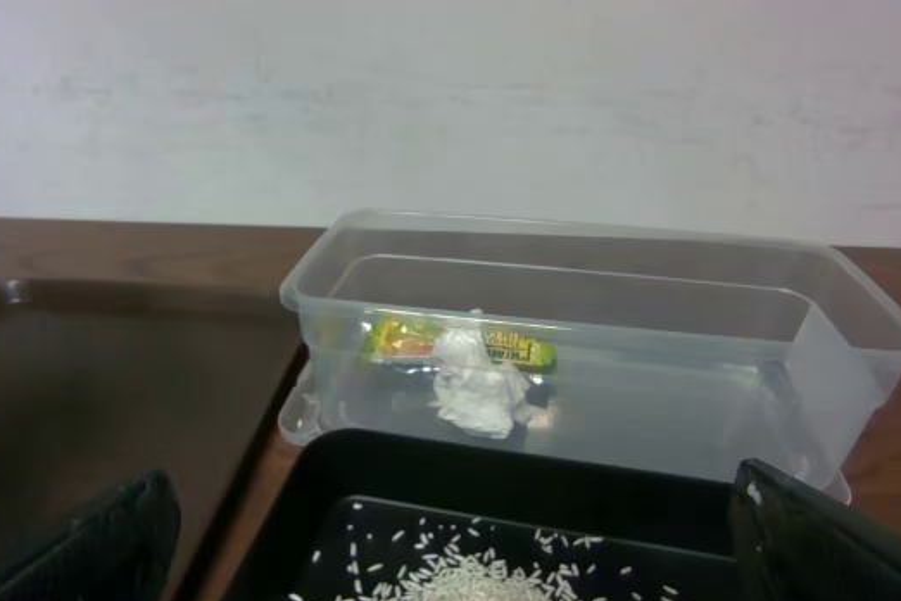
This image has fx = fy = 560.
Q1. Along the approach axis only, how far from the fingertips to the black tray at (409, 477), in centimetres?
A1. About 15.3 cm.

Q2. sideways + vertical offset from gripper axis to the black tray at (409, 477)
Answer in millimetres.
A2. 17 mm to the left / 126 mm down.

